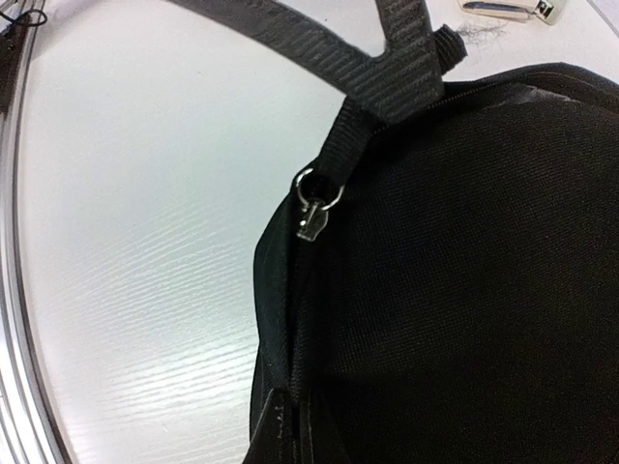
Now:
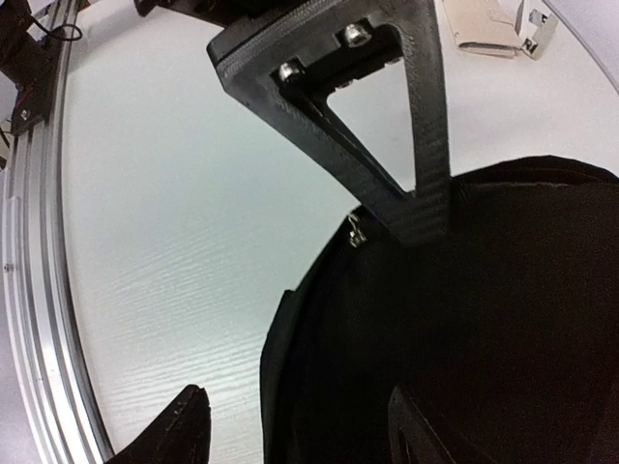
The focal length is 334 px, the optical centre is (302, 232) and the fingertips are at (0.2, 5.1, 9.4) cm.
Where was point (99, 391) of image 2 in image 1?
[58, 412]
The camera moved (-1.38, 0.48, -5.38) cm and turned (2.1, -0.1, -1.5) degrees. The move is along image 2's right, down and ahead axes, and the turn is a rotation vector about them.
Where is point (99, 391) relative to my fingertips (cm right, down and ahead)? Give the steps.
Same point in image 1: (58, 412)
Lens distortion: too large to triangulate
Depth by eye ≈ 23.9 cm
Right of the camera ≈ -18.3 cm
Down from the camera ≈ 14.3 cm
Offset = (right, down, depth) - fingertips = (-18.3, 14.3, 23.9) - (0.2, 5.1, 9.4) = (-18.5, 9.2, 14.5) cm
Would closing now pinch that exact spot? no
